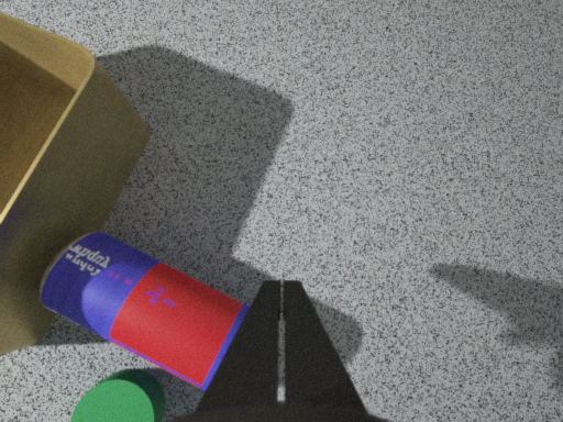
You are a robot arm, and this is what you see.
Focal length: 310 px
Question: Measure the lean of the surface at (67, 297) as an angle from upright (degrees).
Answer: 68

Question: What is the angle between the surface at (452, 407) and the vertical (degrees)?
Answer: 90

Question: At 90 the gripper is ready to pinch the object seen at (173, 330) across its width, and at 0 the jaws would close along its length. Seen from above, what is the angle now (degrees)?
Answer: 26

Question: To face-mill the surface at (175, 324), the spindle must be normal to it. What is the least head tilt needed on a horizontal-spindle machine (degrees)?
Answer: 82

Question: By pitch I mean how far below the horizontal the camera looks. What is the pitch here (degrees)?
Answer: 78

